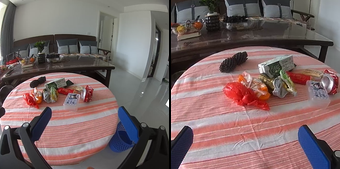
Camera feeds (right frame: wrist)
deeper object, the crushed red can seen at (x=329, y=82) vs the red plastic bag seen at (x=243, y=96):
the crushed red can
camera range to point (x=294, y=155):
219 millimeters
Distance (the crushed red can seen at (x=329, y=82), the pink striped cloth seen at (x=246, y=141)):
303 millimeters
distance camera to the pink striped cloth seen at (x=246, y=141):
242 millimeters
